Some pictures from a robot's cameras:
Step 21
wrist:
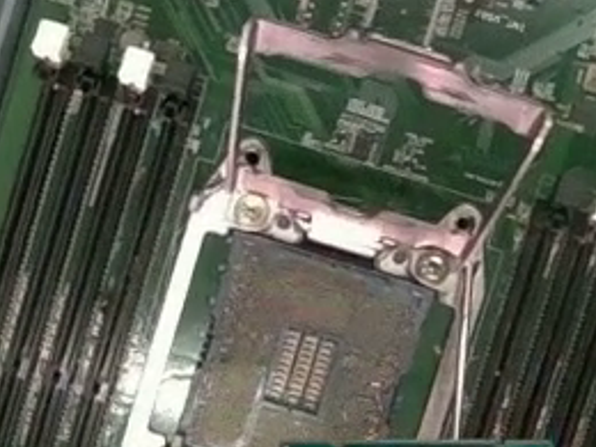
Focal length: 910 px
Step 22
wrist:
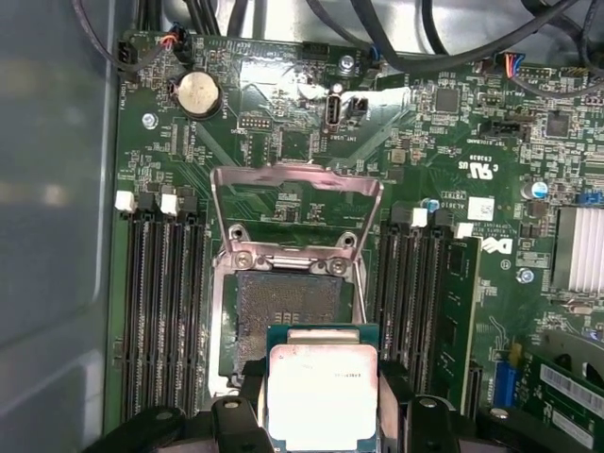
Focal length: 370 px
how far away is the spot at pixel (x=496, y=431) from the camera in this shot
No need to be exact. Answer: around 10 centimeters
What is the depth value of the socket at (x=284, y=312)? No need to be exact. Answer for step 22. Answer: around 19 centimeters
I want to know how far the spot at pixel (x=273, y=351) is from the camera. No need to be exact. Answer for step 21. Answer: around 23 centimeters
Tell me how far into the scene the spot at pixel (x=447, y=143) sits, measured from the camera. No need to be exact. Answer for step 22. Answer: around 19 centimeters
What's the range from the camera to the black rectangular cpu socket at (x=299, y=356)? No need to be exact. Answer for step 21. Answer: around 23 centimeters
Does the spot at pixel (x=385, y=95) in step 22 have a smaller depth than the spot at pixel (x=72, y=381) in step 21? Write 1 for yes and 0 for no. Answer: 1
